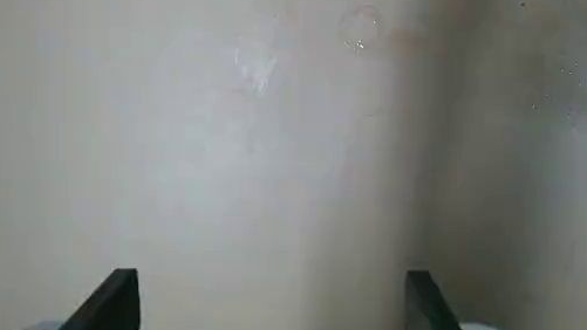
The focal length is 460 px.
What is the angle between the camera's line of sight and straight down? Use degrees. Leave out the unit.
17
